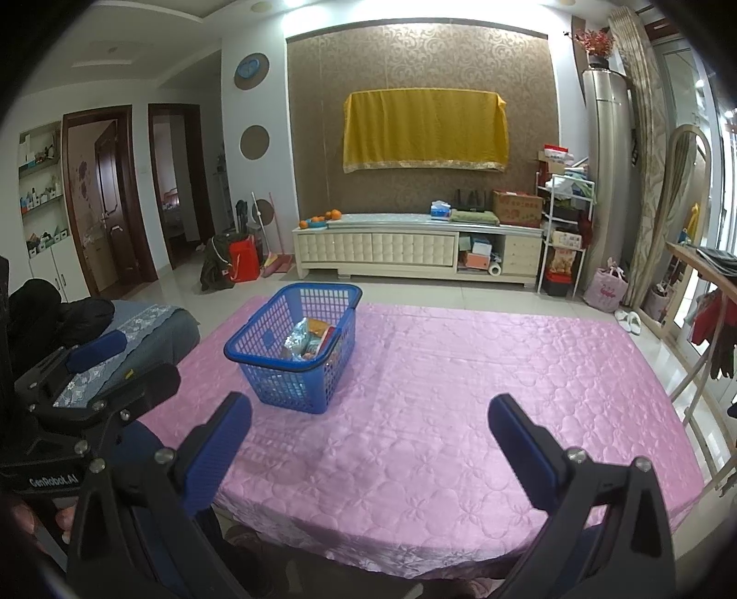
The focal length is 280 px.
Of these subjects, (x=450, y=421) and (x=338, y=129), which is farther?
(x=338, y=129)

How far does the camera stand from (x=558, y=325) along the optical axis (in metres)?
0.59

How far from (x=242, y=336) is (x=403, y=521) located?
1.202 ft

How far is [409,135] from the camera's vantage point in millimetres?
1596

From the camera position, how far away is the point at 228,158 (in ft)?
6.31

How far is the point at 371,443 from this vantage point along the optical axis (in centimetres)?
37.8

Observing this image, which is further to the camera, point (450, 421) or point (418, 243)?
point (418, 243)

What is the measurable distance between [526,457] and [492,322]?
23.89 inches

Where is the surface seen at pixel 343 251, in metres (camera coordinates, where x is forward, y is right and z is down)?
(1.838, -0.176, -0.408)

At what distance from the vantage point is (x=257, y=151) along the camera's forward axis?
6.113ft

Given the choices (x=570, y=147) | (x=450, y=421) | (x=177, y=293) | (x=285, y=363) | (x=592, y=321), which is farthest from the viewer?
(x=177, y=293)

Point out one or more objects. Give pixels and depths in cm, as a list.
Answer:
- pink quilted tablecloth (460, 392): 45.2 cm
- blue plastic basket (295, 349): 50.0 cm

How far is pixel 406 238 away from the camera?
1712 millimetres

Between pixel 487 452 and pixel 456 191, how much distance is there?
1.84 meters

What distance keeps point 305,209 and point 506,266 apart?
155.9cm

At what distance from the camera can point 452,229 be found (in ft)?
5.29

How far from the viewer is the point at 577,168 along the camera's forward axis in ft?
4.00

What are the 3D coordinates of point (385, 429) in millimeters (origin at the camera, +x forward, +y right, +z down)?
(399, 23, 175)
